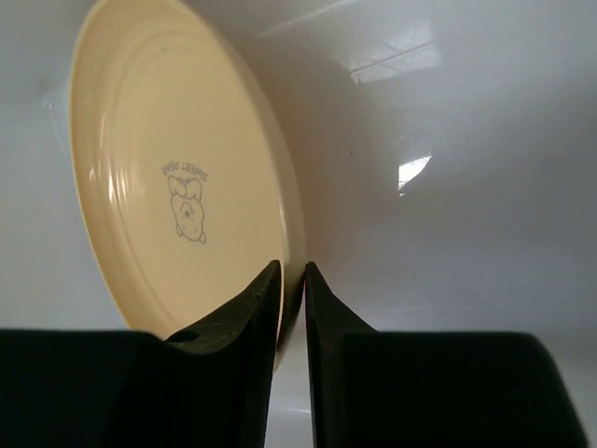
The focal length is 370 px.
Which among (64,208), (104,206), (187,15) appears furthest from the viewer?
(64,208)

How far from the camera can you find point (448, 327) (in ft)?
0.54

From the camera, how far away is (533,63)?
0.13m

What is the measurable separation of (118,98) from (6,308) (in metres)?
0.34

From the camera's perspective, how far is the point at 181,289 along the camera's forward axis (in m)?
0.22

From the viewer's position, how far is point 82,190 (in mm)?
235

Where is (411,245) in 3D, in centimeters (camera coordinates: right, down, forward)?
(4.7, 1.1, 16.4)

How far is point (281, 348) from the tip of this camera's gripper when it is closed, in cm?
3.1

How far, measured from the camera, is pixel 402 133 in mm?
155

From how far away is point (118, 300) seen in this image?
0.24 m

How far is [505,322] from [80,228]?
0.28m

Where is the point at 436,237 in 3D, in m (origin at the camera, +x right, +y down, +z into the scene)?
(0.056, 0.007, 0.158)

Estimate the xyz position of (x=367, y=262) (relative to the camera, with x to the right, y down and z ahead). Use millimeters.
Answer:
(29, 20, 177)

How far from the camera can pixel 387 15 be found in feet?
0.48

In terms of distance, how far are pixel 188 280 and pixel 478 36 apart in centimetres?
18.5

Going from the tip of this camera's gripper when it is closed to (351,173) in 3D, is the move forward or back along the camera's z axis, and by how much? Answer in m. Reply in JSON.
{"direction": "forward", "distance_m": 0.022}

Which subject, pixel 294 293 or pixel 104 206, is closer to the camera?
pixel 294 293

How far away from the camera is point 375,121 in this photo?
16.0 centimetres

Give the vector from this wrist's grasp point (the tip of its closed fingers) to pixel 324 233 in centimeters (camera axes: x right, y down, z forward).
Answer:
(1.5, -1.3, 3.5)

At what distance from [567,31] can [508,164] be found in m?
0.05

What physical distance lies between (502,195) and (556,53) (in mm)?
52

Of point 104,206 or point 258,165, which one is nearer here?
point 258,165

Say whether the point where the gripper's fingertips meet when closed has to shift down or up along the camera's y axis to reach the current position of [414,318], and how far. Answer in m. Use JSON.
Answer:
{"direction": "down", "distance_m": 0.027}

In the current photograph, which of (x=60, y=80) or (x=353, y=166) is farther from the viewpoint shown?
(x=60, y=80)

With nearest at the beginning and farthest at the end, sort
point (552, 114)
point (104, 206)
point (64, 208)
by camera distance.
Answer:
point (552, 114) < point (104, 206) < point (64, 208)

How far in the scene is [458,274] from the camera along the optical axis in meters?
0.16

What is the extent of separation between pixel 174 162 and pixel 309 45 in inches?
3.66
